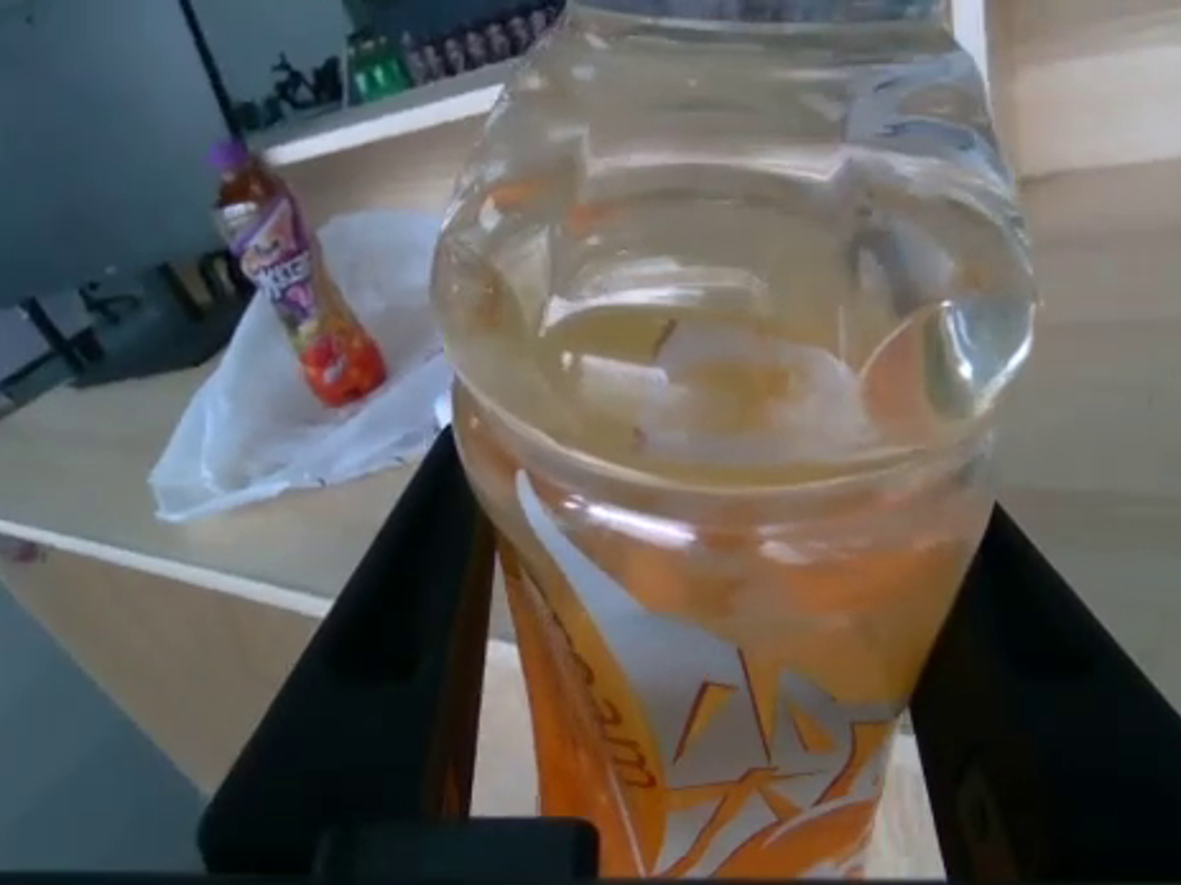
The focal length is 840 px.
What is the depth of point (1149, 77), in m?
0.54
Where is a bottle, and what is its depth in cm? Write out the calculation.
Position in the image: (256, 207)
Endpoints: (259, 288), (316, 255)
Size in pixels = sqrt((316 - 259)^2 + (288 - 255)^2) = 66 px
Physical size: about 5.2 cm
Depth = focal length * physical size / size in pixels = 840 * 5.2 / 66 = 66.2 cm
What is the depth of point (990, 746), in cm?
8.1
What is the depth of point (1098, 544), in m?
0.33
